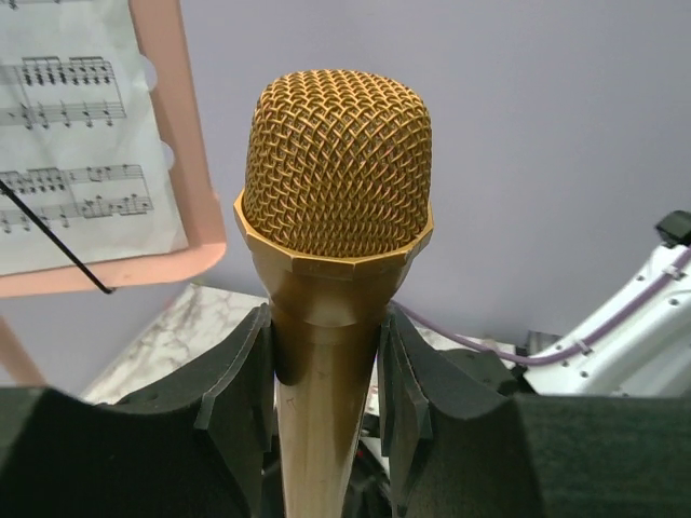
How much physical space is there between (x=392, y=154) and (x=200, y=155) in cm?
18.3

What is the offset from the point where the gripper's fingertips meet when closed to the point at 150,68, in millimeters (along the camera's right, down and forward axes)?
(-96, -120, 68)

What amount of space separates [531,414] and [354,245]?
68 mm

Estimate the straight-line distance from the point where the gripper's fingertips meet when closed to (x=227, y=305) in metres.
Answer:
0.809

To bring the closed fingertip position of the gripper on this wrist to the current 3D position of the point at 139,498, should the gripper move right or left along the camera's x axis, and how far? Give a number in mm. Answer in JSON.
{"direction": "left", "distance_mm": 19}

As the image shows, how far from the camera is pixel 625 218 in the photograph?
641mm

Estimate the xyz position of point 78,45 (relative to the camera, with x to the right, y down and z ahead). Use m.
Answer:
(-0.132, -0.107, 0.204)

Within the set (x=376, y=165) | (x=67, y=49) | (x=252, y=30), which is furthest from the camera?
(x=252, y=30)

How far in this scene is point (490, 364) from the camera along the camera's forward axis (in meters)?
0.356

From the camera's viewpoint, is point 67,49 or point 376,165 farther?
point 67,49

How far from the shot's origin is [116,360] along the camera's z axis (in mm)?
790

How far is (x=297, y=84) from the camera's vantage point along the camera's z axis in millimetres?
96

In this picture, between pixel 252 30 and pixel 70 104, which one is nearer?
pixel 70 104

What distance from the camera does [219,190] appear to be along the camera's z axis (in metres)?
0.847

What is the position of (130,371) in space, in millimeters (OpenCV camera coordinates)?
(-401, 197, 770)

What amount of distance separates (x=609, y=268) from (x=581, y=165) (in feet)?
0.632

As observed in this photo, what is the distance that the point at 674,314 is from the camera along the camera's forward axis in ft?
1.133

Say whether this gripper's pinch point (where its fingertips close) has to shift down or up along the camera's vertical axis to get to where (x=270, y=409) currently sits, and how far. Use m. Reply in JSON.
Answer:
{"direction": "down", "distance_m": 0.021}

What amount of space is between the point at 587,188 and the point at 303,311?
2.139ft

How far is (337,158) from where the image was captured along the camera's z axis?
0.300ft

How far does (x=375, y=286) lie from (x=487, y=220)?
25.56 inches

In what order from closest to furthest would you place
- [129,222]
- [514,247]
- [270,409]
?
1. [270,409]
2. [129,222]
3. [514,247]

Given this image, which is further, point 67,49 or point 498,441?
point 67,49

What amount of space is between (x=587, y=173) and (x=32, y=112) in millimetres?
656

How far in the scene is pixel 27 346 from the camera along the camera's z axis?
2.073 feet

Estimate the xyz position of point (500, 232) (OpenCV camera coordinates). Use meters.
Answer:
(0.255, -0.054, 0.713)

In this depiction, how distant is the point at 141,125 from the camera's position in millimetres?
226
